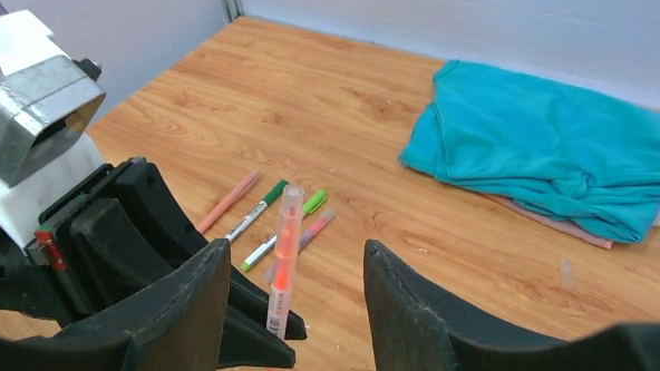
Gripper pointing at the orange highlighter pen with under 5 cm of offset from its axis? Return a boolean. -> true
